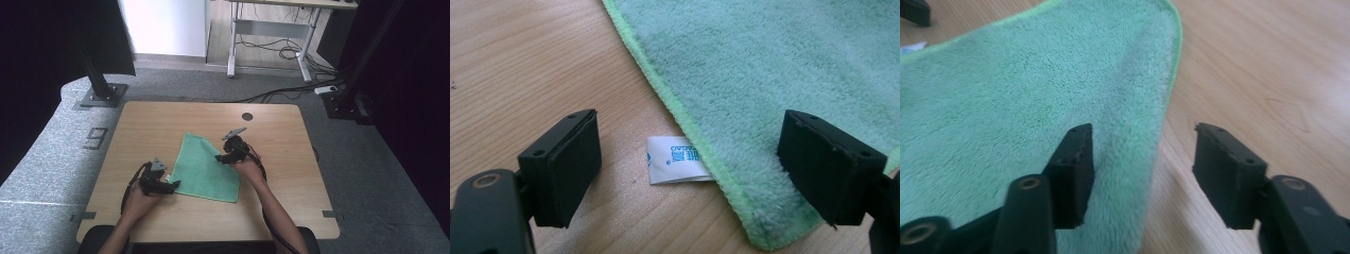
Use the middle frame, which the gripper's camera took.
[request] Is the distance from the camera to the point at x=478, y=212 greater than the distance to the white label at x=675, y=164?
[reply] No.
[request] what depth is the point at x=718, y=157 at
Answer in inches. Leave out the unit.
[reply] 3.6
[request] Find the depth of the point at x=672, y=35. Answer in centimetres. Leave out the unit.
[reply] 12.1
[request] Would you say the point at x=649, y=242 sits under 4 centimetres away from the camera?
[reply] No.
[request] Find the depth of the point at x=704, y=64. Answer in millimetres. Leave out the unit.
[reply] 112
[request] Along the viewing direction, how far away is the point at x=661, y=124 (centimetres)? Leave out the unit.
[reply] 10.9
